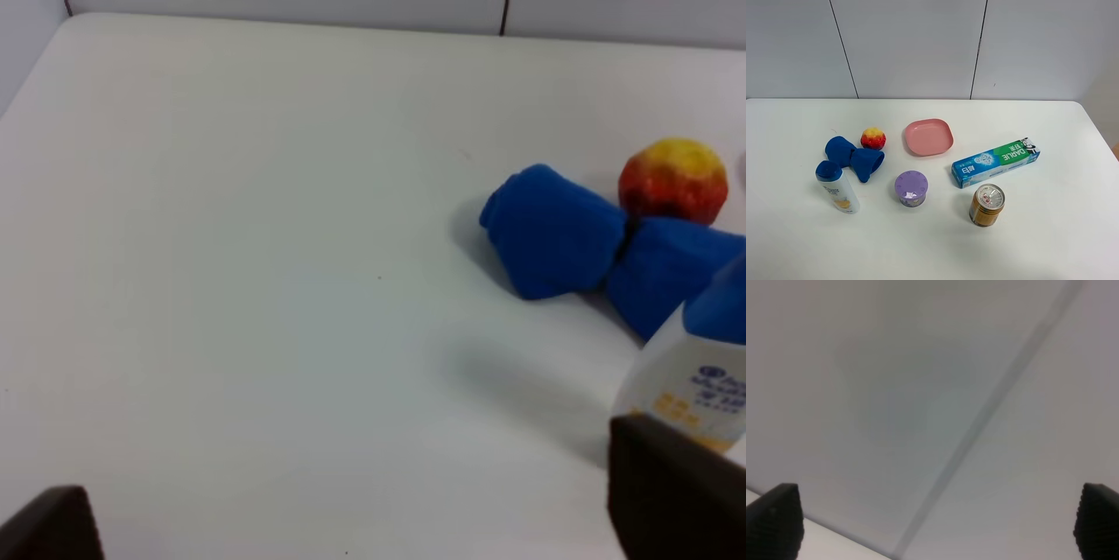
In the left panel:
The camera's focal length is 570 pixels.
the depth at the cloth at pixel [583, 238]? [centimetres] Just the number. 39.9
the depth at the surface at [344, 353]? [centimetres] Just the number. 40.4
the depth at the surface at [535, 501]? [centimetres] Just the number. 33.9
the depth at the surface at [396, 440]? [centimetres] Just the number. 36.4
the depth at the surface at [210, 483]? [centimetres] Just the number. 35.1
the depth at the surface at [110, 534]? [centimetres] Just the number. 33.6
